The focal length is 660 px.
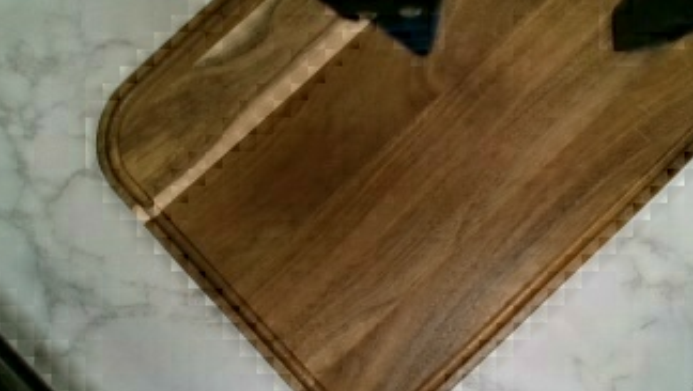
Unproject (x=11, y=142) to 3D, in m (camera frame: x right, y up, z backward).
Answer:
(-0.239, 0.038, -0.495)

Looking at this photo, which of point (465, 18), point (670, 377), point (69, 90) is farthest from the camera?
point (69, 90)

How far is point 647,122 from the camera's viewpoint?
0.435 meters

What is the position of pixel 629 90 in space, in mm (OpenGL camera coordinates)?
(193, 72, -440)

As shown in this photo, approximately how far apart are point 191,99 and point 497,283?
248 millimetres

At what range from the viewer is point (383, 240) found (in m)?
0.445

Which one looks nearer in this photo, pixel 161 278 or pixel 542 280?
pixel 542 280

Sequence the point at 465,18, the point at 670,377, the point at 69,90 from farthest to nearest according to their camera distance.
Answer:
1. the point at 69,90
2. the point at 465,18
3. the point at 670,377

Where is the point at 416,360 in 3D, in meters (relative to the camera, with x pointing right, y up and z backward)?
(0.046, -0.109, -0.430)

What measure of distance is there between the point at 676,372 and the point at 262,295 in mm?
277

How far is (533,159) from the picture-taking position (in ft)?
1.445

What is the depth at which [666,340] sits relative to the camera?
415mm

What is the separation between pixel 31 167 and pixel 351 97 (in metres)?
0.235

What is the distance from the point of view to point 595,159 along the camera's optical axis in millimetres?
436

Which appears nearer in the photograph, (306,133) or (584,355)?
(584,355)

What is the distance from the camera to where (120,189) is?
1.555ft

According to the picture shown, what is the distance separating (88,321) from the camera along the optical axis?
0.471 m

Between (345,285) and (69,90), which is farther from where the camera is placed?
(69,90)

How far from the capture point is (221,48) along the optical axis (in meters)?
0.480

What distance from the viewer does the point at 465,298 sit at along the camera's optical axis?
17.03 inches

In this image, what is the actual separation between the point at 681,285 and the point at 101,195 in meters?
0.401

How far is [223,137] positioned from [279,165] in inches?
1.74

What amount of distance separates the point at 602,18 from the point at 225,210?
292 millimetres
